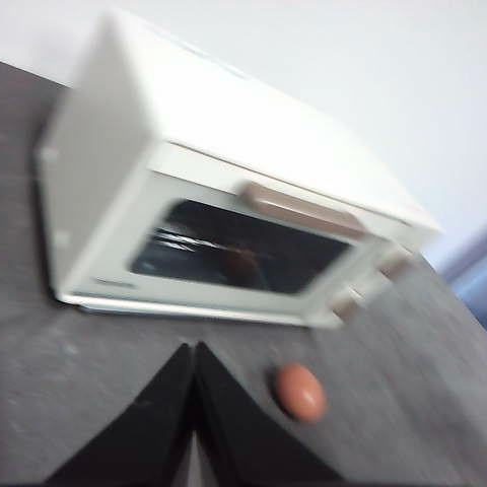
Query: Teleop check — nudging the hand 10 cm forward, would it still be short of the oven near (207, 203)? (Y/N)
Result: Y.
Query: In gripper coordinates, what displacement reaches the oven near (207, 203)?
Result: You'd move 0.009 m to the right, 0.023 m down and 0.236 m forward.
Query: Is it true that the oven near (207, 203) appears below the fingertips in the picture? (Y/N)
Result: N.
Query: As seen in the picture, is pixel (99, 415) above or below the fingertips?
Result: Pixel (99, 415) appears below the fingertips in the picture.
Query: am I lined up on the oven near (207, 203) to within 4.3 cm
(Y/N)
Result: Y.
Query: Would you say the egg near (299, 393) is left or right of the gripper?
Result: Right, that's it.
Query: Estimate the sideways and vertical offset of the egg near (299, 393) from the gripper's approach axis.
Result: The sideways and vertical offset from the gripper's axis to the egg near (299, 393) is 0.105 m to the right and 0.233 m down.
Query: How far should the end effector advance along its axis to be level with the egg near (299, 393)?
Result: Something like 0.279 m.
